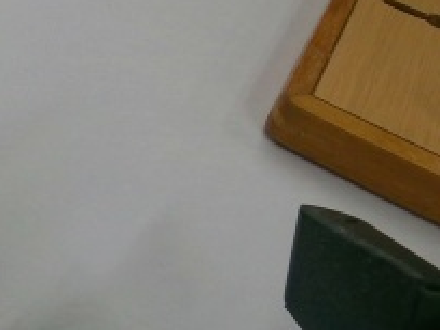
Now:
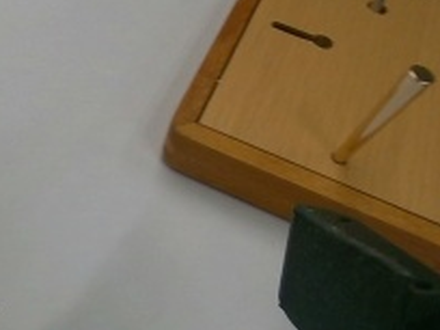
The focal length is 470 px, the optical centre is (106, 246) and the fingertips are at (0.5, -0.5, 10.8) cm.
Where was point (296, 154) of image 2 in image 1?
[415, 134]
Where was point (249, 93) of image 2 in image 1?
[363, 69]
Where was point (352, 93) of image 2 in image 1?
out of view
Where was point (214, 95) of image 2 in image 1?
[328, 69]
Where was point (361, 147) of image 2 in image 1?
out of view
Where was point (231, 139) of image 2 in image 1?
[348, 114]
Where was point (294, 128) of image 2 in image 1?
[411, 107]
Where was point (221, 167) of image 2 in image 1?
[333, 143]
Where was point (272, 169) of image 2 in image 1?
[392, 148]
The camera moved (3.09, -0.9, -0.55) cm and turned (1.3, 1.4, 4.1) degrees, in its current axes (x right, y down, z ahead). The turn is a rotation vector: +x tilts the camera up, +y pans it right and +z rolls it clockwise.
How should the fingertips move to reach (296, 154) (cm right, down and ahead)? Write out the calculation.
Same point in image 1: (415, 134)
Lens distortion: small
Without the rotation = (415, 134) rotated by (-1.3, -1.4, -4.1) degrees = (389, 126)
Shift in x = 389 - 296 = 93 px
Pixels from centre = 389 - 106 = 283 px
Depth = (focal length × move right - pixels from centre × move ahead) / shift = (470 × 3.09 - 283 × (-0.55)) / 93 = (1452.3 - (-155.65)) / 93 = 1607.95 / 93 = 17.3 cm
Right of the camera = (x - centre x) × depth / focal length = (296 - 106) × 17.3 / 470 = 7.0 cm
Down from the camera = (y - centre y) × depth / focal length = (154 - 246) × 17.3 / 470 = -3.4 cm
Offset = (right, down, depth) - fingertips = (7.0, -3.4, 17.3) - (0.5, -0.5, 10.8) = (6.5, -2.9, 6.5) cm
Would the fingertips close on that exact spot? no
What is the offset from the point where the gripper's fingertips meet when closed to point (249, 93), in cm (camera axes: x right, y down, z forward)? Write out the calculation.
Same point in image 1: (363, 69)
Lens distortion: small
Without the rotation = (363, 69) rotated by (-1.3, -1.4, -4.1) degrees = (334, 66)
Shift in x = 334 - 249 = 85 px
Pixels from centre = 334 - 106 = 228 px
Depth = (focal length × move right - pixels from centre × move ahead) / shift = (470 × 3.09 - 228 × (-0.55)) / 85 = (1452.3 - (-125.4)) / 85 = 1577.7 / 85 = 18.6 cm
Right of the camera = (x - centre x) × depth / focal length = (249 - 106) × 18.6 / 470 = 5.7 cm
Down from the camera = (y - centre y) × depth / focal length = (93 - 246) × 18.6 / 470 = -6.1 cm
Offset = (right, down, depth) - fingertips = (5.7, -6.1, 18.6) - (0.5, -0.5, 10.8) = (5.2, -5.6, 7.8) cm
Would the fingertips close on that exact spot? no
